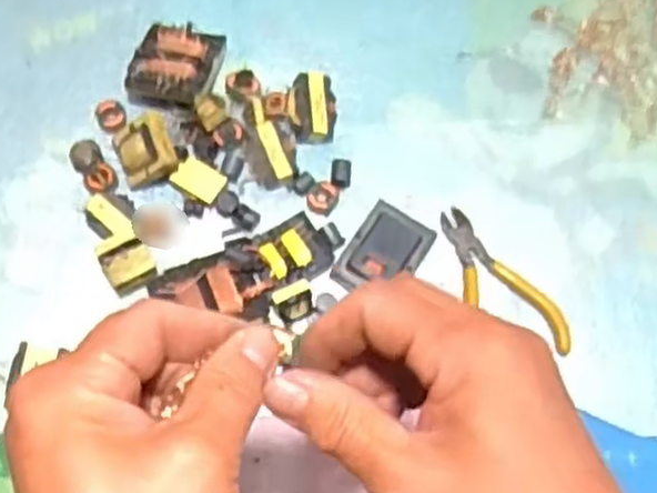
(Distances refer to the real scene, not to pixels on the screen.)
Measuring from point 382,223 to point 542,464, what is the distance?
27.0cm

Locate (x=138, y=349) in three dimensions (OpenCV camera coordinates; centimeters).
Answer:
(-5.8, 3.1, 25.1)

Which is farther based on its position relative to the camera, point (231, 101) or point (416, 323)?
point (231, 101)

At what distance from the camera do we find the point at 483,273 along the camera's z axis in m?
0.51

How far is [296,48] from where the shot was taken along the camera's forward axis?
1.831ft

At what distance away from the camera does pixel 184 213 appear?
0.51m

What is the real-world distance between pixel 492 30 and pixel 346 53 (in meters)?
0.10

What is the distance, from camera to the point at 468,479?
0.24 meters

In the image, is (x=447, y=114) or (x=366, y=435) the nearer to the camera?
(x=366, y=435)

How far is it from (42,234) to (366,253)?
0.20m

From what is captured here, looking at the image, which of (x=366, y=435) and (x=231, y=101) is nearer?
(x=366, y=435)

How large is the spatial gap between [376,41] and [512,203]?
0.460 feet

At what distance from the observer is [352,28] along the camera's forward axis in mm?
568

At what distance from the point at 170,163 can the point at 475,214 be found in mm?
189

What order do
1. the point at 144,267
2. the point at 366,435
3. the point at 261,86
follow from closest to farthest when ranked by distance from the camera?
the point at 366,435 < the point at 144,267 < the point at 261,86

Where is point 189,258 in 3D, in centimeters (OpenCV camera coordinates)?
(-8.3, 0.7, 49.5)

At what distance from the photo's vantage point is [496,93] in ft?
1.81

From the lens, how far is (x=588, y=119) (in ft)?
1.78

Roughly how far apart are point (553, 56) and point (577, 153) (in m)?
0.07

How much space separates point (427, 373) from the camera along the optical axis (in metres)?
0.26

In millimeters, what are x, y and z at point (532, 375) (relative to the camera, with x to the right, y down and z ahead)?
(60, 39, 255)

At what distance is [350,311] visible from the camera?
0.920ft

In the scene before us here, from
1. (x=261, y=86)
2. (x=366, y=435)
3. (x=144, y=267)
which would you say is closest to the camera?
(x=366, y=435)
